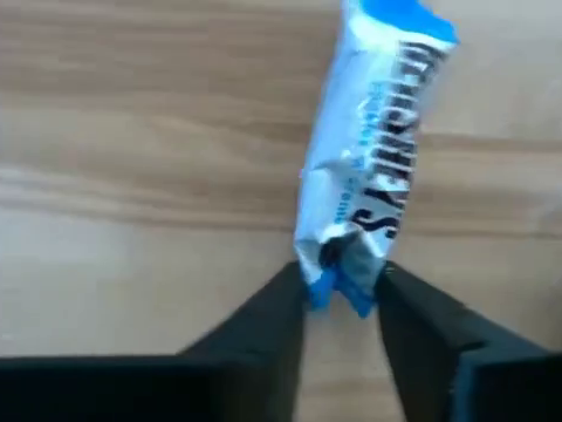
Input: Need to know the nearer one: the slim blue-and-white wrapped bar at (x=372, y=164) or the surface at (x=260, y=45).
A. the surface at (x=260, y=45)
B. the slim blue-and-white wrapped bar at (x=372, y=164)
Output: B.
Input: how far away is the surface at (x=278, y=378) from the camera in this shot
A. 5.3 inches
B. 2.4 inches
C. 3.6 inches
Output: B.
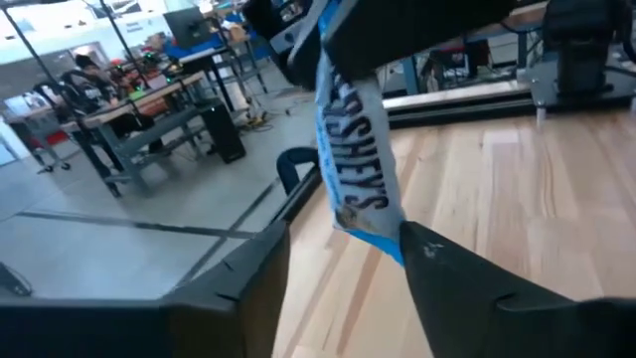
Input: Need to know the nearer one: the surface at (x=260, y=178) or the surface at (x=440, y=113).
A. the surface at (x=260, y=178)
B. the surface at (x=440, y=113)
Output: B.
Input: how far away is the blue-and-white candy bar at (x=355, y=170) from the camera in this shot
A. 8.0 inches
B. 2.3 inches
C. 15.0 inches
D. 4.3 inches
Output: D.
